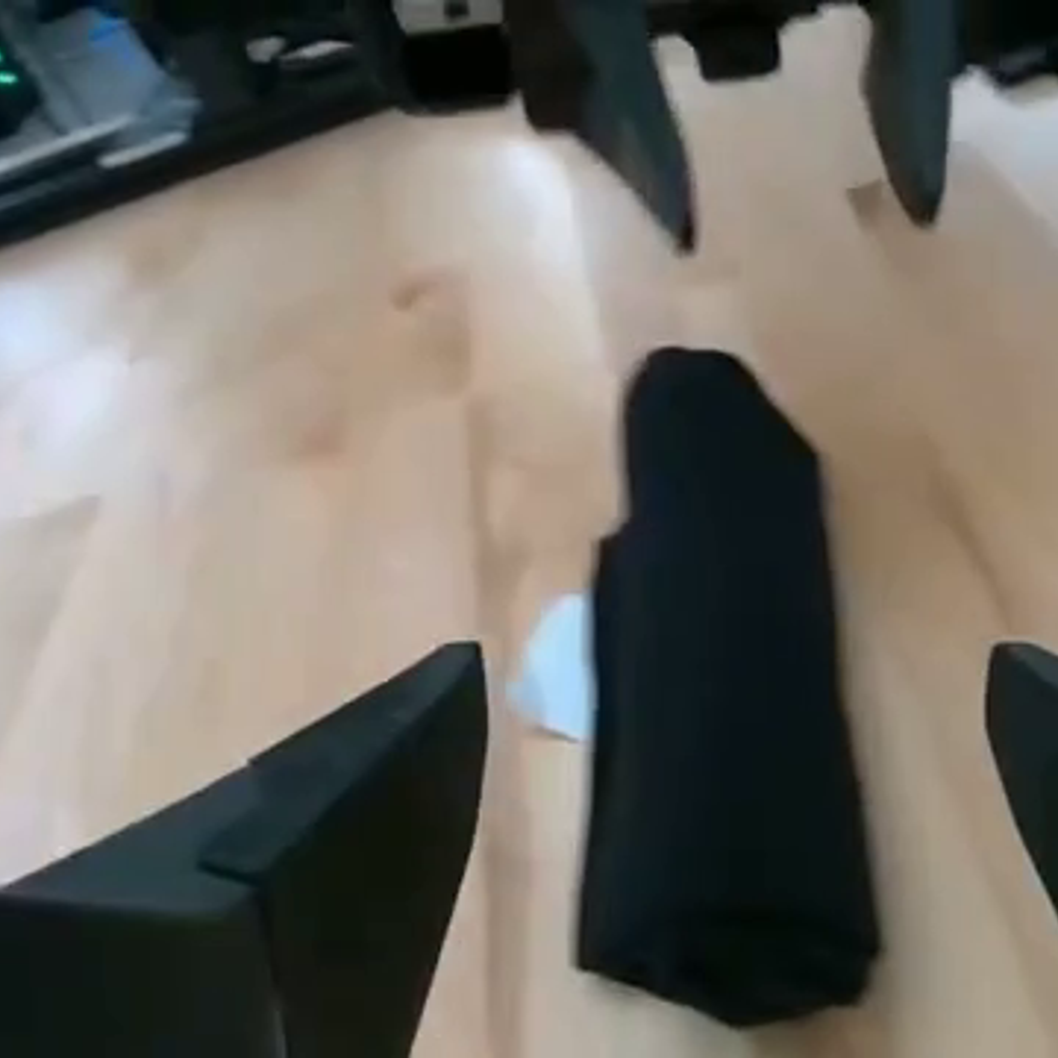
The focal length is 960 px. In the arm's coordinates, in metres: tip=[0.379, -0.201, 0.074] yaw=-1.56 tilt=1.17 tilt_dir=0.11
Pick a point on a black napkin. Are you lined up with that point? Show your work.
Black napkin: at (727, 897)
Where the gripper would land if lowered vertically: (820, 965)
Error right in the picture ≈ -0.013 m
Error up in the picture ≈ 0.009 m
Picture right, in the arm's axes = (cos(yaw), sin(yaw)) = (cos(-1.56), sin(-1.56)) = (0.011, -1.000)
Picture up, in the arm's axes = (-sin(yaw), cos(yaw)) = (1.000, 0.011)
Move = error right × picture right + error up × picture up = -0.013 × (0.011, -1.000) + 0.009 × (1.000, 0.011) = (0.009, 0.013) m
Target = tip + move = (0.379, -0.201) + (0.009, 0.013) = (0.388, -0.188) m
Distance to move = √(0.009² + 0.013²) = 0.016 m
Lined up (within 0.02 m)? 0.016 < 0.02, so yes
